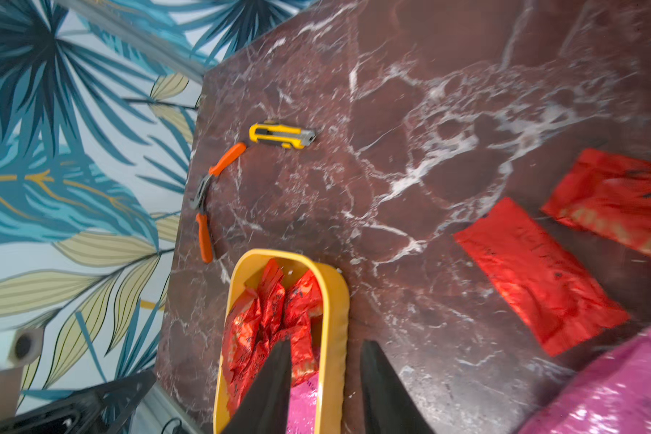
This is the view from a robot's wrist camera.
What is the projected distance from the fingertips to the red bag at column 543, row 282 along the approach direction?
I'd say 7.8 cm.
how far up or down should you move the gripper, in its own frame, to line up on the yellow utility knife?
That's 1.7 cm up, gripper frame.
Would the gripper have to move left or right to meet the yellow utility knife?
Going by the photo, left.
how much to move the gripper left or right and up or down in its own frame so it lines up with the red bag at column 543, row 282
It's 16.1 cm right and 3.5 cm down.
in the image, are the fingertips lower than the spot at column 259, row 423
No.
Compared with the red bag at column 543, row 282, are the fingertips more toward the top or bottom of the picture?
The fingertips are closer to the bottom edge than the red bag at column 543, row 282.
